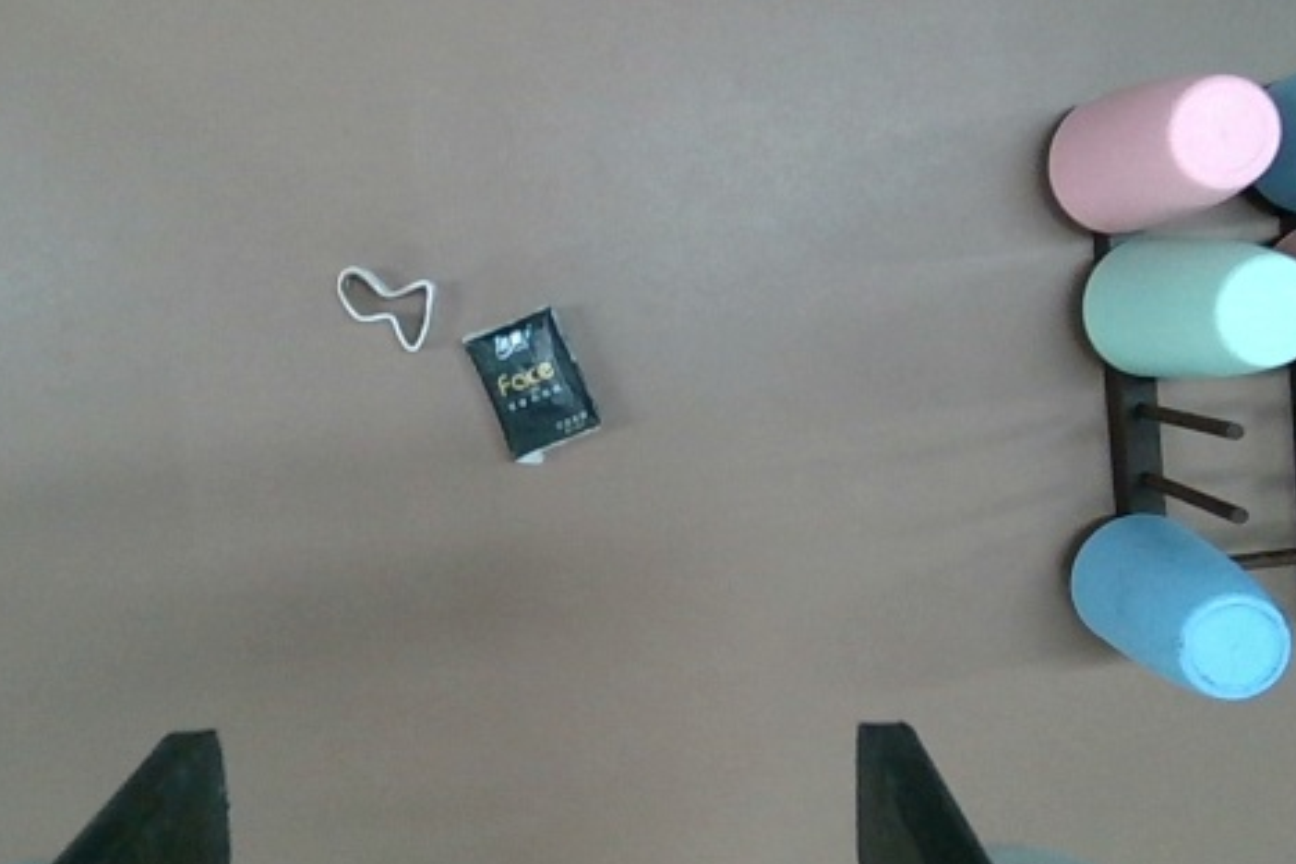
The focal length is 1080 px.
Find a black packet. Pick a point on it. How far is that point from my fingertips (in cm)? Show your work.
Where the fingertips would meet: pixel (542, 746), depth ≈ 16.4 cm
Black packet: pixel (535, 386), depth ≈ 59.6 cm
Ahead = object depth - fingertip depth = 59.6 - 16.4 = 43.2 cm
Right of the fingertips ≈ -3.2 cm
Down from the fingertips ≈ -4.3 cm
Straight-line distance = sqrt(ahead^2 + right^2 + down^2) = sqrt(43.2^2 + (-3.2)^2 + (-4.3)^2) = 43.5 cm
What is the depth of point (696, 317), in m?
0.615
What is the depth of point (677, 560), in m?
0.628
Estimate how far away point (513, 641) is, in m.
0.634
